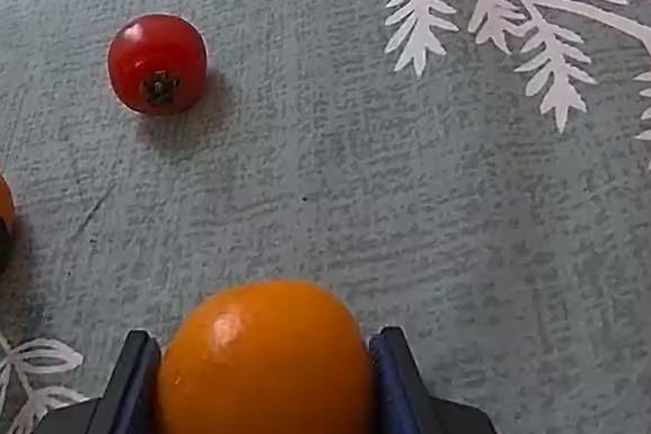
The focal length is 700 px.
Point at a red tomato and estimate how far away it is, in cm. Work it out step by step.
Position in the image: (154, 56)
Opposite edges: (156, 15), (156, 114)
Size in pixels = 114 − 15 = 99 px
Actual size ≈ 2.8 cm
Depth = focal length × actual size ÷ size in pixels = 700 × 2.8 ÷ 99 = 19.8 cm
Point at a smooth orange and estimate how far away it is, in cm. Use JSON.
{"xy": [266, 413], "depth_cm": 9.8}
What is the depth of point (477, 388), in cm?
11.7
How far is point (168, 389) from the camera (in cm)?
10.6
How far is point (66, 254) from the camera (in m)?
0.178
